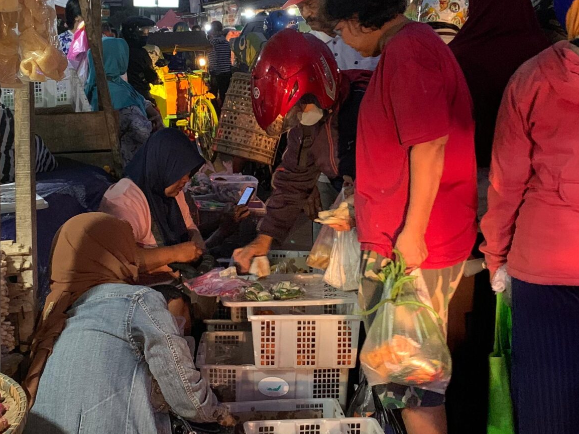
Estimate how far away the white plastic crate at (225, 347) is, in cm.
380.9
